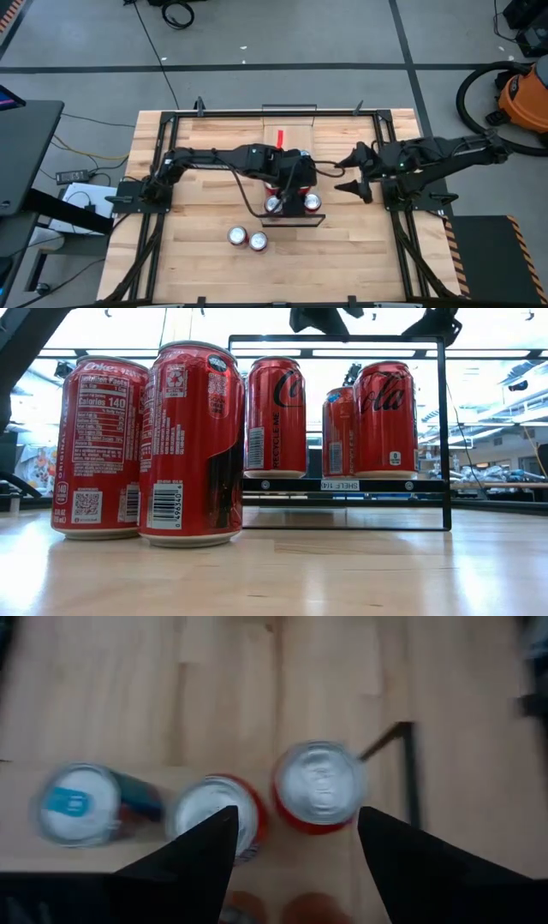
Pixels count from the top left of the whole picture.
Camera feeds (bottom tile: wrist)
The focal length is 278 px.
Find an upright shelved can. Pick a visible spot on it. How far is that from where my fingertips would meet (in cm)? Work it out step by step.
Where the fingertips would meet: pixel (301, 820), depth ~ 11.0 cm
Upright shelved can: pixel (318, 786), depth ~ 17.2 cm
Forward = object depth - fingertip depth = 17.2 - 11.0 = 6.2 cm
Right of the fingertips ~ 1.6 cm
Down from the fingertips ~ -1.1 cm
Distance = sqrt(forward**2 + right**2 + down**2) = sqrt(6.2**2 + 1.6**2 + (-1.1)**2) = 6.5 cm
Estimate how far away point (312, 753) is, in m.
0.18
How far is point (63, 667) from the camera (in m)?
0.39
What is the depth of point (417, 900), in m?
0.07
